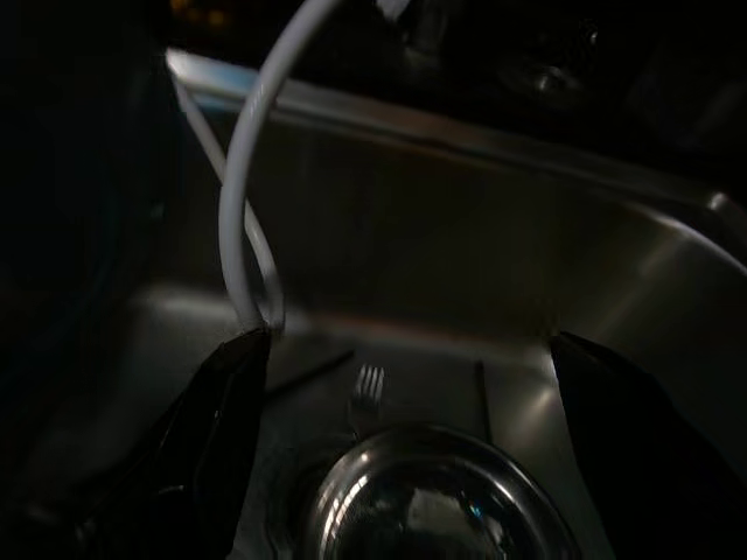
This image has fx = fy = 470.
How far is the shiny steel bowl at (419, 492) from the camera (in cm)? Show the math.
True size ≈ 15.8 cm
Endpoints: (317, 493), (541, 492)
Size in the image = √((541 − 317)² + (493 − 492)²) = 224 px
Depth = focal length × true size ÷ size in the image = 470 × 15.8 ÷ 224 = 33.2 cm
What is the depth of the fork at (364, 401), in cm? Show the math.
True size ≈ 2.7 cm
Endpoints: (349, 399), (379, 404)
Size in the image = √((379 − 349)² + (404 − 399)²) = 30 px
Depth = focal length × true size ÷ size in the image = 470 × 2.7 ÷ 30 = 42.3 cm
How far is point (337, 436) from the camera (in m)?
0.388
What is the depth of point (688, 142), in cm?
36.8
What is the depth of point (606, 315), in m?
0.399
